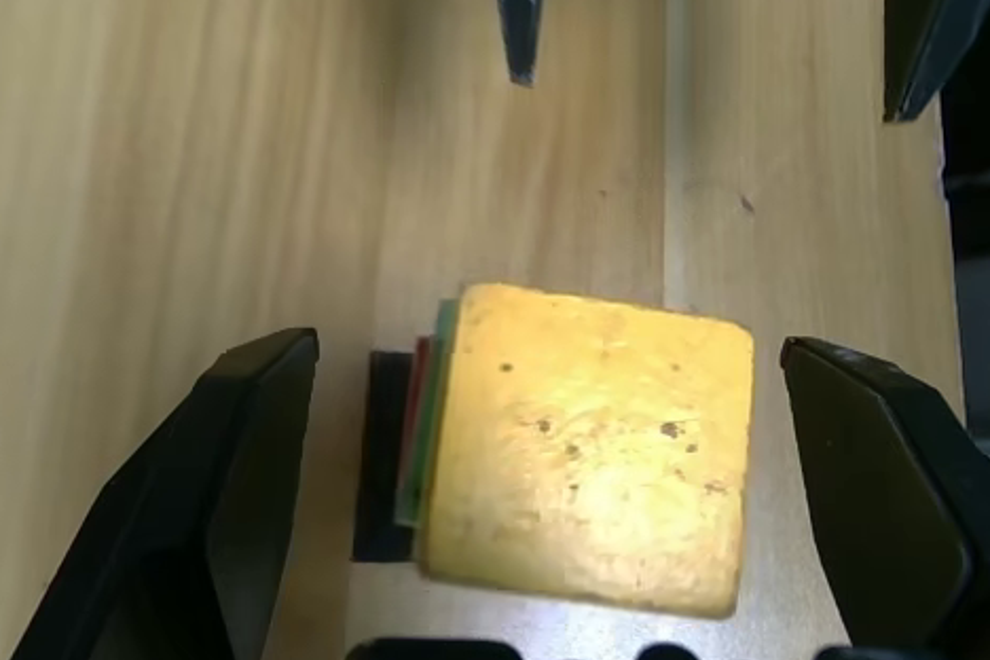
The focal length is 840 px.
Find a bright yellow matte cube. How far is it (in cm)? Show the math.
Position in the image: (589, 468)
Opposite edges: (441, 427), (746, 474)
Apparent size = √((746 − 441)² + (474 − 427)²) = 309 px
Actual size ≈ 3.9 cm
Distance from the camera = focal length × actual size ÷ apparent size = 840 × 3.9 ÷ 309 = 10.6 cm
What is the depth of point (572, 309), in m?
0.11
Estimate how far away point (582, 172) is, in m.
0.25
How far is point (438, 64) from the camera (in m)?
0.25
